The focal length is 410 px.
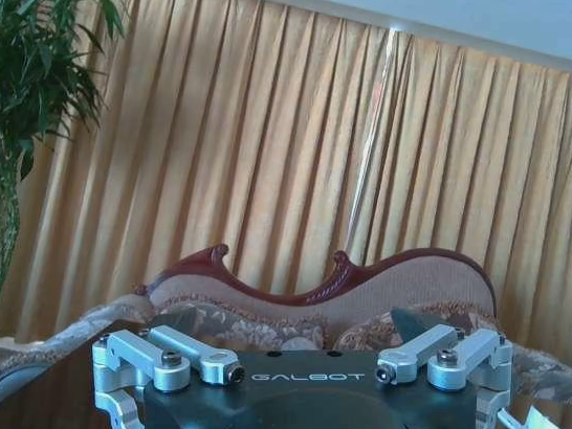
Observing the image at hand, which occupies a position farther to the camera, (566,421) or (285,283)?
(285,283)

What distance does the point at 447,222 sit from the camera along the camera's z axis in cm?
260.8

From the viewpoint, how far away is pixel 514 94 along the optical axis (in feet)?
8.720

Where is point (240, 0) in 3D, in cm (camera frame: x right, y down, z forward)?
(-27.4, -128.4, 247.2)

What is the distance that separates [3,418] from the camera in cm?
37.1

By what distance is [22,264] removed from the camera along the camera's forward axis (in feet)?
7.629

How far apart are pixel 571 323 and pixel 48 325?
3203 millimetres

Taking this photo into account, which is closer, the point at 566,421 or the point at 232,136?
the point at 566,421

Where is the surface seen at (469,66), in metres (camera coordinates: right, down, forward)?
(1.159, -0.936, 2.638)

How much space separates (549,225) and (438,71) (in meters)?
1.215

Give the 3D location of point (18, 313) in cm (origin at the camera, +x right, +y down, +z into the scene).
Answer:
(-154.9, 57.3, 232.1)

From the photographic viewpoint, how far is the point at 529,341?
262.3 cm

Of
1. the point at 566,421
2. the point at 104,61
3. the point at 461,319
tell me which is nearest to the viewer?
the point at 566,421

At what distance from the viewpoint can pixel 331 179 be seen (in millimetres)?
2485

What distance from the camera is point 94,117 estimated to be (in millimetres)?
2010

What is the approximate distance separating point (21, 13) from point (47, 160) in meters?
0.990

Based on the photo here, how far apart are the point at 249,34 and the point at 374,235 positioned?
1.434 m

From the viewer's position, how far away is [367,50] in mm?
2533

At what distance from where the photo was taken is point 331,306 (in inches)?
75.74

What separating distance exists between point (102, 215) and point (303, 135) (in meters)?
1.280

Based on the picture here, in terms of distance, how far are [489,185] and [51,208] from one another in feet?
8.686

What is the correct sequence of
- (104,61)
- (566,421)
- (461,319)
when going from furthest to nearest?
(104,61)
(461,319)
(566,421)

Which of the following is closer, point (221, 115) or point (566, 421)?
point (566, 421)
